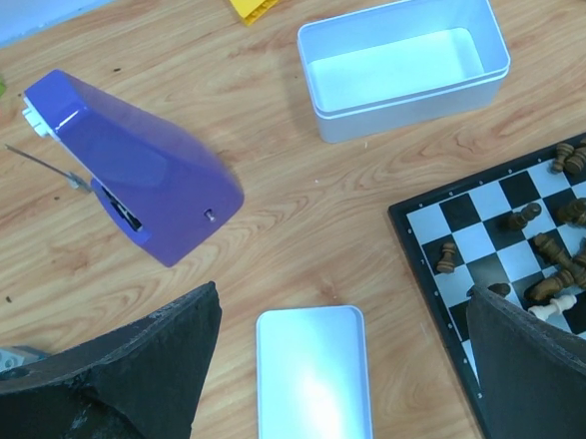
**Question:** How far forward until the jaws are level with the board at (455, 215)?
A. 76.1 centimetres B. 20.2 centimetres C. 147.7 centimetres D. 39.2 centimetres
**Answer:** B. 20.2 centimetres

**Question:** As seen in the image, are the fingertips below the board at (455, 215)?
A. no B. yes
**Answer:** B. yes

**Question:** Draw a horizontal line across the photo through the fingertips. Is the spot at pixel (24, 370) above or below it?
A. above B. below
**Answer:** B. below

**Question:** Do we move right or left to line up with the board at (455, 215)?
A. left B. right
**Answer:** B. right

